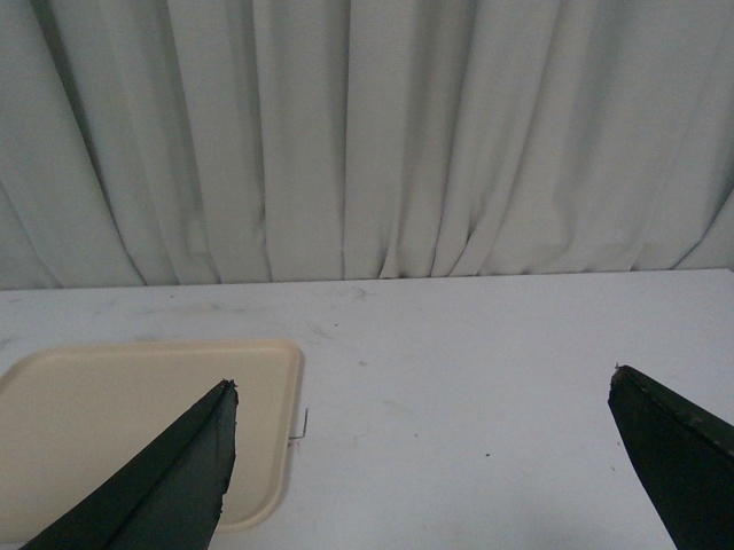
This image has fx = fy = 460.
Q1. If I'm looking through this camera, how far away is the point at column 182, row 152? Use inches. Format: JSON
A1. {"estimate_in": 20.3}

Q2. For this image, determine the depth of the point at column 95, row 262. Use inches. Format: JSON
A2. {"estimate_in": 23.6}

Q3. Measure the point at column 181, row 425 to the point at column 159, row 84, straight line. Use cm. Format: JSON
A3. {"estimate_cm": 48.8}

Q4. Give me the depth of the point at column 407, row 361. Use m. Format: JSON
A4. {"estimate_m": 0.500}

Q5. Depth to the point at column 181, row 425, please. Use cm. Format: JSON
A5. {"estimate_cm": 8.1}

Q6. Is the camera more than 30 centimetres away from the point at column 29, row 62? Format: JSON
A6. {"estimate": true}

